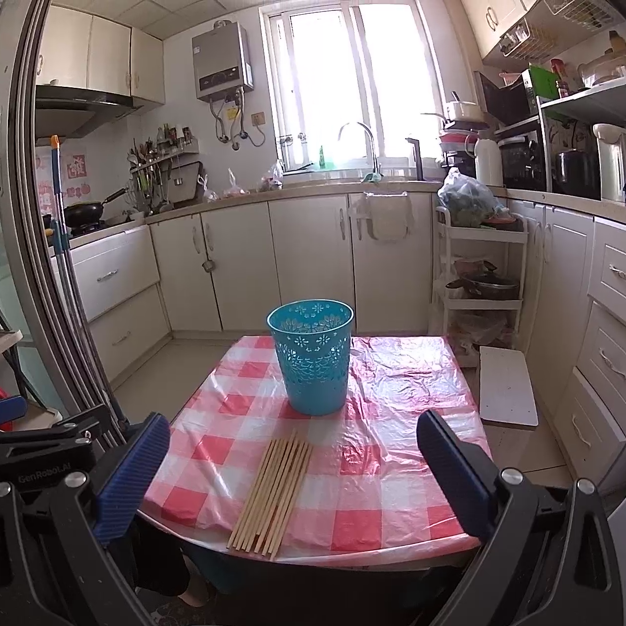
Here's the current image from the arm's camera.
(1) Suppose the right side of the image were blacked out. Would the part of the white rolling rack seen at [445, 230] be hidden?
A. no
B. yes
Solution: B
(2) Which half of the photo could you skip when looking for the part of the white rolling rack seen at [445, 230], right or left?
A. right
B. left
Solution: B
